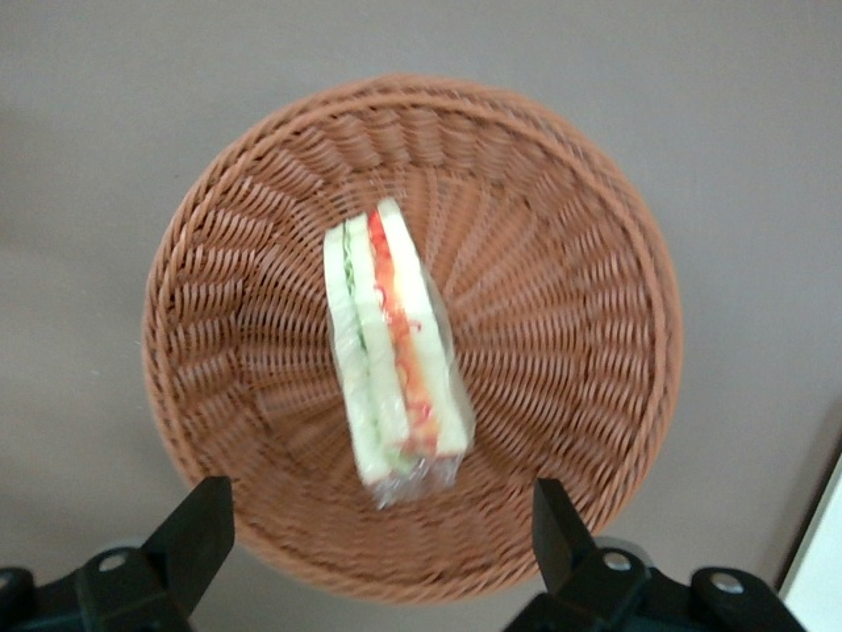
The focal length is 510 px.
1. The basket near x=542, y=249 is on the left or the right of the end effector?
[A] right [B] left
[A] right
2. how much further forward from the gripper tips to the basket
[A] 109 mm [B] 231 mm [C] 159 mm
[C] 159 mm
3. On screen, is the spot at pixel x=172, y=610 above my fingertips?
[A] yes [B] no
[B] no
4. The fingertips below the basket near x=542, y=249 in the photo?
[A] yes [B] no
[A] yes
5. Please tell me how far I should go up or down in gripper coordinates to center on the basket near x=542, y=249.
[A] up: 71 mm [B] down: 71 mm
[A] up: 71 mm
